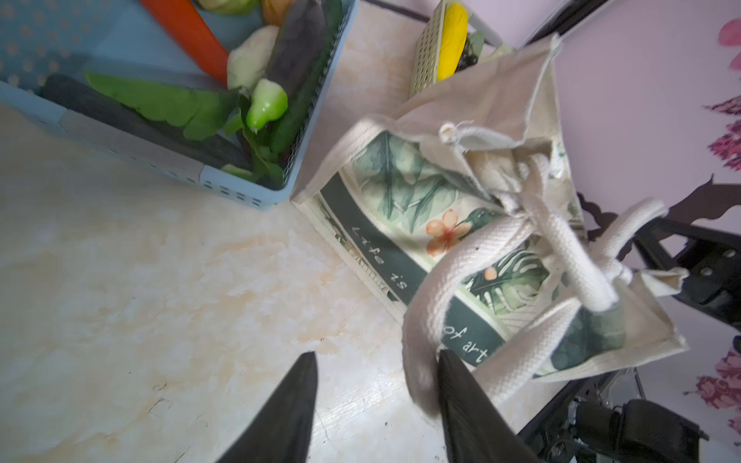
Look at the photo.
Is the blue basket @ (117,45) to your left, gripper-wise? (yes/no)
Yes.
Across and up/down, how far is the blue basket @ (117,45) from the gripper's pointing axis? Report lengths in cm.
23.8 centimetres to the left / 11.6 centimetres up.
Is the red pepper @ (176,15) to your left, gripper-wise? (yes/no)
Yes.
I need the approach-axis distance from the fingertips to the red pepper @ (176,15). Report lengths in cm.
24.1 centimetres.
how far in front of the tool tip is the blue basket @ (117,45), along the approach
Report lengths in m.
0.226 metres.
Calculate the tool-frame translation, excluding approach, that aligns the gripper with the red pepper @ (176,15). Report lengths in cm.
18.5 centimetres to the left / 14.0 centimetres up.
